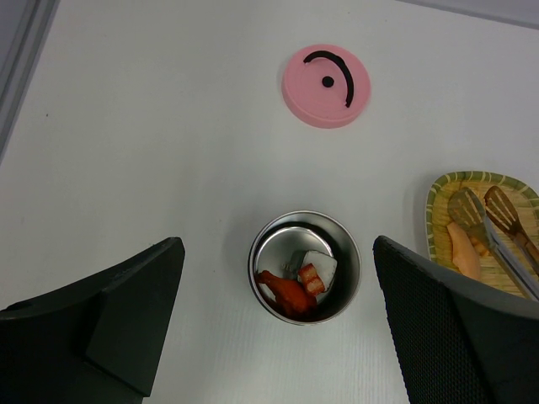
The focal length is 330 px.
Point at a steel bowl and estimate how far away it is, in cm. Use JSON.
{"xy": [296, 233], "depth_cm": 39.8}
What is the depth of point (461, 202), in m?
0.42
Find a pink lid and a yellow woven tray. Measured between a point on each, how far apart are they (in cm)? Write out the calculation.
Pink lid: at (326, 83), depth ≈ 44.7 cm
Yellow woven tray: at (523, 197), depth ≈ 42.9 cm
Difference in the image plane ≈ 30.1 cm
Depth difference = 44.7 − 42.9 = 1.8 cm
Distance = √(difference in the image plane² + depth difference²) = √(30.1² + 1.8²) = 30.2 cm
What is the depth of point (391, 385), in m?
0.38
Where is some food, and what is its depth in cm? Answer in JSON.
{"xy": [465, 256], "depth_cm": 40.7}
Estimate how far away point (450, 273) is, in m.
0.10
